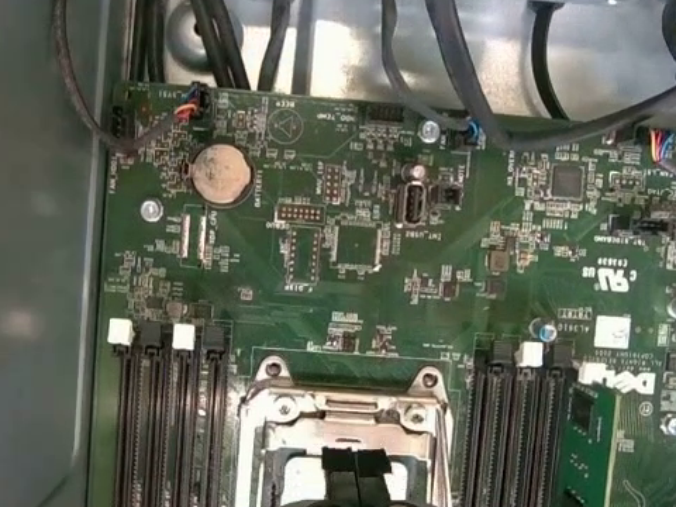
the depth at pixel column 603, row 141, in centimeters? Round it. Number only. 21
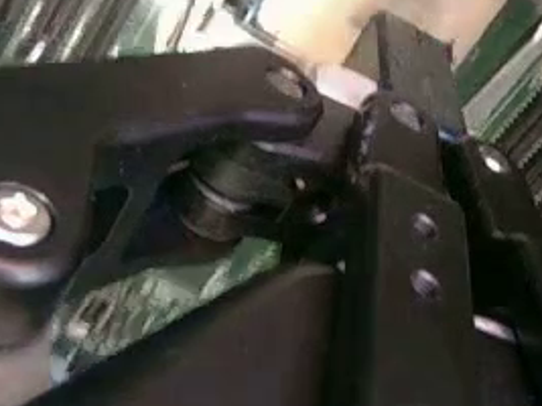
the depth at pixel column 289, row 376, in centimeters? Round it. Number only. 7
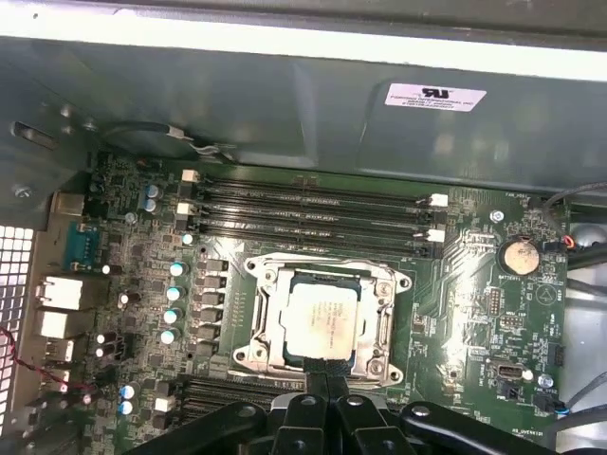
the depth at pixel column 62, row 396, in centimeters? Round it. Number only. 23
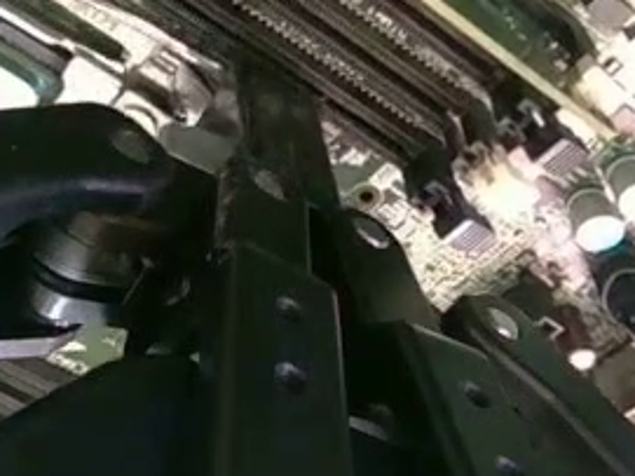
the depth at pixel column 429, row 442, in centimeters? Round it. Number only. 9
